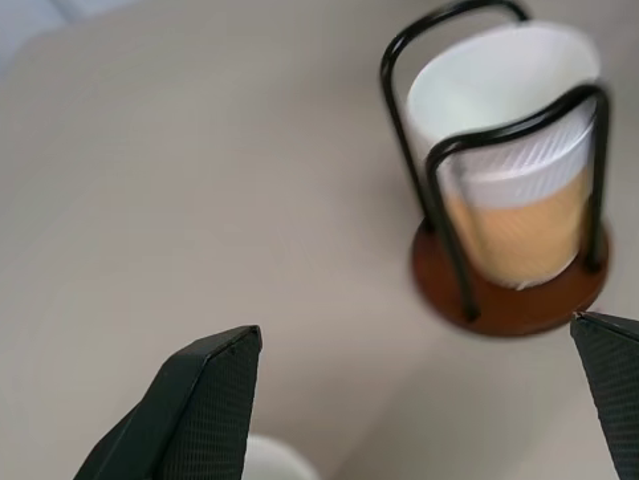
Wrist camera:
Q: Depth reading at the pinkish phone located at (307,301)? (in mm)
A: This image doesn't seem to have a pinkish phone in it.
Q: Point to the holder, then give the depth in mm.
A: (512,300), 256 mm
